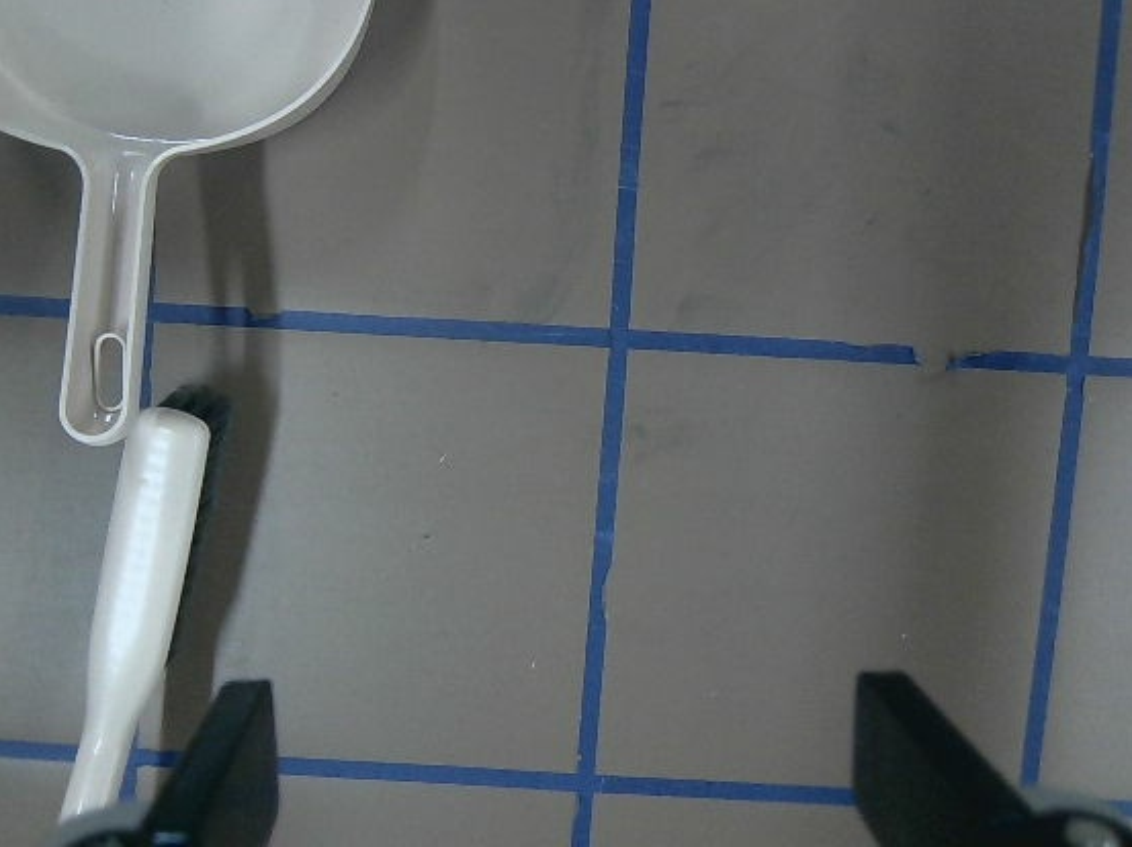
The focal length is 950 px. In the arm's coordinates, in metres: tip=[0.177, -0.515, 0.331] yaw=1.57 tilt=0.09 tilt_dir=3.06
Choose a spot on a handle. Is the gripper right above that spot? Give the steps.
Handle: pixel (115, 221)
Going straight down, the gripper lands at: (516, 461)
Gap right in the image ≈ -0.173 m
Gap up in the image ≈ 0.118 m
Image right, in the arm's axes = (cos(yaw), sin(yaw)) = (cos(1.57), sin(1.57)) = (0.001, 1.000)
Image up, in the arm's axes = (-sin(yaw), cos(yaw)) = (-1.000, 0.001)
Move = gap right × image right + gap up × image up = -0.173 × (0.001, 1.000) + 0.118 × (-1.000, 0.001) = (-0.118, -0.173) m
New position = tip + move = (0.177, -0.515) + (-0.118, -0.173) = (0.059, -0.688) m
Distance to move = √((-0.118)² + (-0.173)²) = 0.209 m
Lined up (within 0.02 m)? 0.209 ≥ 0.02, so no
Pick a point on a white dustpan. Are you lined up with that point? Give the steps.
White dustpan: pixel (129, 17)
Going straight down, the gripper lands at: (516, 461)
Gap right in the image ≈ -0.187 m
Gap up in the image ≈ 0.228 m
Image right, in the arm's axes = (cos(yaw), sin(yaw)) = (cos(1.57), sin(1.57)) = (0.001, 1.000)
Image up, in the arm's axes = (-sin(yaw), cos(yaw)) = (-1.000, 0.001)
Move = gap right × image right + gap up × image up = -0.187 × (0.001, 1.000) + 0.228 × (-1.000, 0.001) = (-0.228, -0.187) m
New position = tip + move = (0.177, -0.515) + (-0.228, -0.187) = (-0.051, -0.702) m
Distance to move = √((-0.228)² + (-0.187)²) = 0.295 m
Lined up (within 0.02 m)? 0.295 ≥ 0.02, so no
